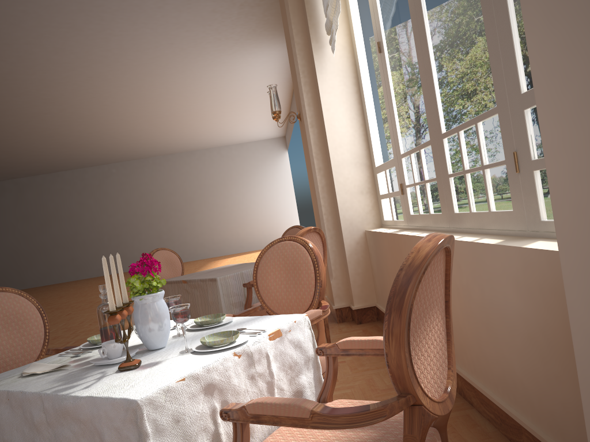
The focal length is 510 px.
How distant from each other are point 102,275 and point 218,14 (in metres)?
13.8

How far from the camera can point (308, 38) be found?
4.51m

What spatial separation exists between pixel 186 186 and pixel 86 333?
1283cm

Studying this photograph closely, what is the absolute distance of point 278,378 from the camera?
1.58 m

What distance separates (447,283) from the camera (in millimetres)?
1308

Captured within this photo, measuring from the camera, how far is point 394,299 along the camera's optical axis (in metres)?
1.03

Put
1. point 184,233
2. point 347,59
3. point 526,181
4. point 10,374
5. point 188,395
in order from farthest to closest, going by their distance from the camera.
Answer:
point 184,233
point 347,59
point 526,181
point 10,374
point 188,395

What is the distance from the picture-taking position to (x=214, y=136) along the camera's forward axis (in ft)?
54.3

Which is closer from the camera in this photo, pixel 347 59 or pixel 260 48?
pixel 347 59

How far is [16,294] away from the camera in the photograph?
2.21 meters

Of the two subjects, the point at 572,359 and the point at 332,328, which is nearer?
the point at 572,359

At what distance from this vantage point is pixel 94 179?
18632mm

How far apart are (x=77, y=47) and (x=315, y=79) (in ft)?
15.6

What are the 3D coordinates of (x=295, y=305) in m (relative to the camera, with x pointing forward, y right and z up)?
(2.38, 0.00, -0.36)

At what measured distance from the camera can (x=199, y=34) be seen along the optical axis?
307 inches

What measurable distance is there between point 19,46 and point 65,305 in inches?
204

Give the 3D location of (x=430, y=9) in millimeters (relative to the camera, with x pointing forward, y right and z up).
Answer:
(2536, 671, 1082)

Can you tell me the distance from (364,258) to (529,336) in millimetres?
2717

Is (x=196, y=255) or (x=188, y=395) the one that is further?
(x=196, y=255)

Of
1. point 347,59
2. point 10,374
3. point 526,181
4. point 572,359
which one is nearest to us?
point 572,359

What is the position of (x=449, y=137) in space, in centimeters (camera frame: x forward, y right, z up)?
(257, 77, 45)

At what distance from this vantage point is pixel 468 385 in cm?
241

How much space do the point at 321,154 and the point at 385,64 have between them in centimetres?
125
